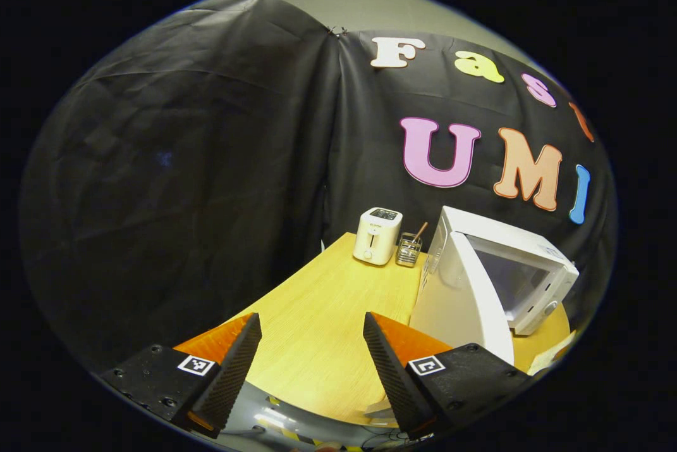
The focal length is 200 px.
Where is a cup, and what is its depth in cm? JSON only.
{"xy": [409, 249], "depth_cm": 61.6}
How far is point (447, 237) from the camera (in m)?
0.33
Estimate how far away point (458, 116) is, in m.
0.50
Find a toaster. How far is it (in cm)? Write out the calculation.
Pixel: (377, 235)
Edge pixels: (356, 231), (396, 240)
Size in the image = sqrt((396 - 356)^2 + (240 - 231)^2) = 41 px
Physical size ≈ 12.9 cm
Depth = focal length * physical size / size in the image = 200 * 12.9 / 41 = 62.9 cm
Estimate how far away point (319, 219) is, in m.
0.93
